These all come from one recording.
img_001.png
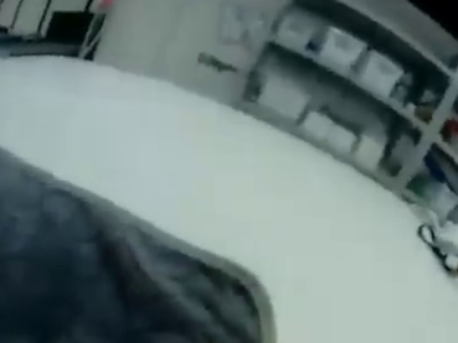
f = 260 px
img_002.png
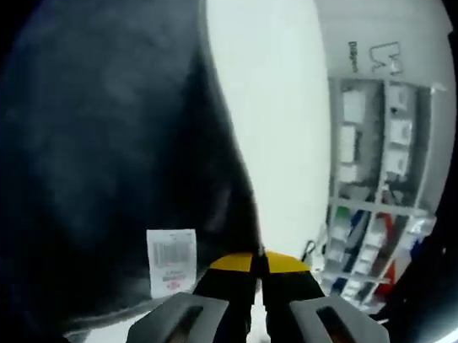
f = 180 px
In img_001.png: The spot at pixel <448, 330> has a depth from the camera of 18 cm.
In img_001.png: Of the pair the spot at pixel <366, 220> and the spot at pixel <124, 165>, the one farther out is the spot at pixel <366, 220>.
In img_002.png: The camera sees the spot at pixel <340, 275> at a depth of 232 cm.
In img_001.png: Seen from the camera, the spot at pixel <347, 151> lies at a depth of 211 cm.
